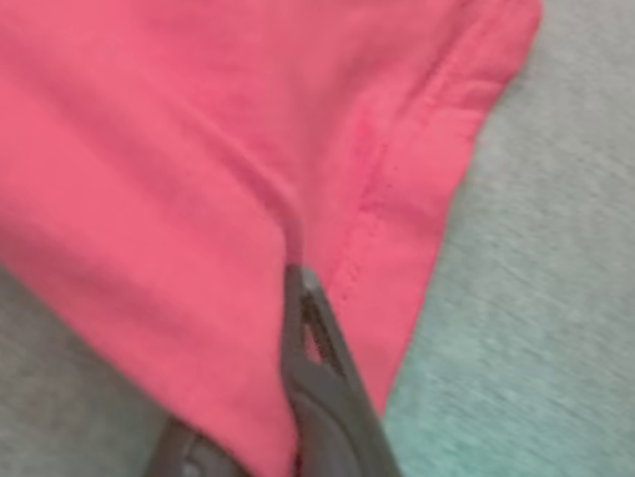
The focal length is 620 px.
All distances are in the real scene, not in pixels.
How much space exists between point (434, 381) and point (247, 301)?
0.040m

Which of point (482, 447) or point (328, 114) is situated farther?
point (328, 114)

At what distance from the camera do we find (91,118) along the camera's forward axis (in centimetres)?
10.3

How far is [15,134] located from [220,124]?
0.035 meters

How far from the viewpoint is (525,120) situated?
0.516ft

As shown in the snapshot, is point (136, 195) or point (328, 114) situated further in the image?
point (328, 114)

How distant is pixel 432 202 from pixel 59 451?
0.082 meters

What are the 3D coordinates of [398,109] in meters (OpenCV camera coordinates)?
(0.018, -0.029, 0.138)

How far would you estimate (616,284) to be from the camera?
0.450 ft

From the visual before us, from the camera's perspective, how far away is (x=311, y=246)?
0.110 meters

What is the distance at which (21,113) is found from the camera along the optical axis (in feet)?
0.330

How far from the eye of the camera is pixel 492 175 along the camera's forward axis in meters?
0.142

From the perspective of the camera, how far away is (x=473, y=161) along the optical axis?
0.142 m

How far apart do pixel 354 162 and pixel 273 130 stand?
2.2cm

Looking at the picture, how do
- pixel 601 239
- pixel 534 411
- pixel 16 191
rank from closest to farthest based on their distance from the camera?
pixel 16 191 → pixel 534 411 → pixel 601 239

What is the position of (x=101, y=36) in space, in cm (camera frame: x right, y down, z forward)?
(-4.2, -3.9, 11.6)

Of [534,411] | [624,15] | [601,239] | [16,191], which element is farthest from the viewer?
[624,15]

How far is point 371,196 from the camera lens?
0.405ft

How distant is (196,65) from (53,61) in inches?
1.04

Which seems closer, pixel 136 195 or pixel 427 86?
pixel 136 195

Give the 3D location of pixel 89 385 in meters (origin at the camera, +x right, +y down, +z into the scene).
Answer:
(-0.035, 0.023, 0.092)

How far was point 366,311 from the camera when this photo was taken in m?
0.110

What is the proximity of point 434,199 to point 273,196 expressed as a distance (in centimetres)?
3.7
